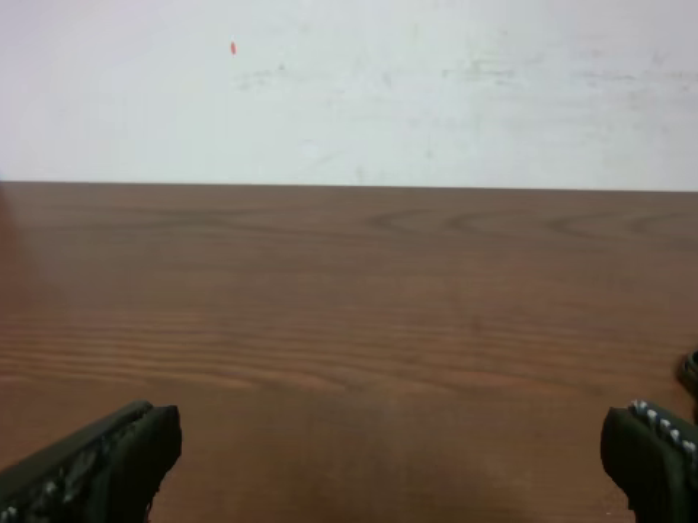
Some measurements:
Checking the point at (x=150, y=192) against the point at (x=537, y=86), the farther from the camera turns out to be the point at (x=150, y=192).
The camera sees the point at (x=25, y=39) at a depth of 58.0 centimeters.
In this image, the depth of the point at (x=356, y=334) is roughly 36.9 centimeters.
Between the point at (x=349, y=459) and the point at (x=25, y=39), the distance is 60.9 centimeters.
